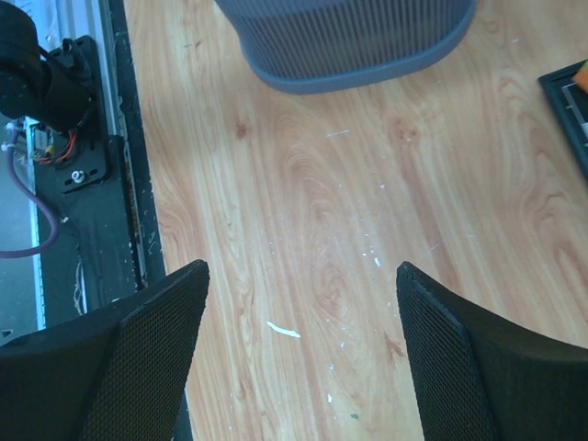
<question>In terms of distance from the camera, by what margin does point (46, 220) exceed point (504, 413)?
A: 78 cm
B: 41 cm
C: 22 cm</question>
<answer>B</answer>
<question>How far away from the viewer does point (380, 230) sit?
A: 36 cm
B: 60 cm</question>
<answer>A</answer>
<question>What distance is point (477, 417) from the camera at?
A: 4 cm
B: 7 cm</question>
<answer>B</answer>
